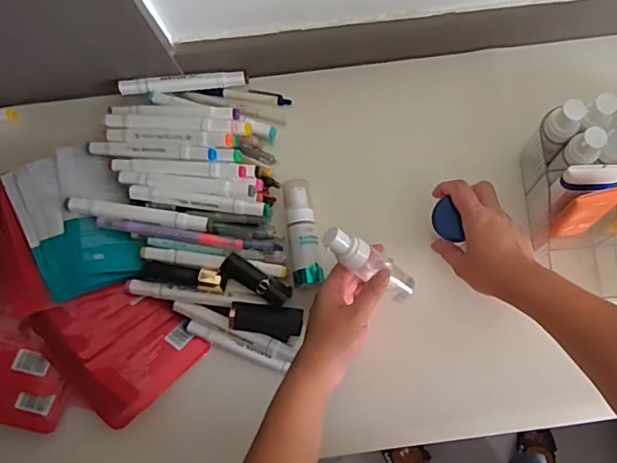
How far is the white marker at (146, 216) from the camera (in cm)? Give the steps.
Opposite edges: (67, 204), (206, 223)
Actual size parallel to the image plane ≈ 14.8 cm
Apparent size = √((206 − 67)² + (223 − 204)²) = 140 px
Focal length ≈ 510 px
Distance from the camera = focal length × actual size ÷ apparent size = 510 × 14.8 ÷ 140 = 53.9 cm
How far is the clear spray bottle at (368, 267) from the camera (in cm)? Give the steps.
Opposite edges: (324, 234), (411, 295)
Actual size parallel to the image plane ≈ 10.7 cm
Apparent size = √((411 − 324)² + (295 − 234)²) = 106 px
Distance from the camera = focal length × actual size ÷ apparent size = 510 × 10.7 ÷ 106 = 51.5 cm
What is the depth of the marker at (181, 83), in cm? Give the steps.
Opposite edges: (117, 88), (245, 79)
Actual size parallel to the image plane ≈ 15.0 cm
Apparent size = √((245 − 117)² + (88 − 79)²) = 128 px
Distance from the camera = focal length × actual size ÷ apparent size = 510 × 15.0 ÷ 128 = 59.8 cm
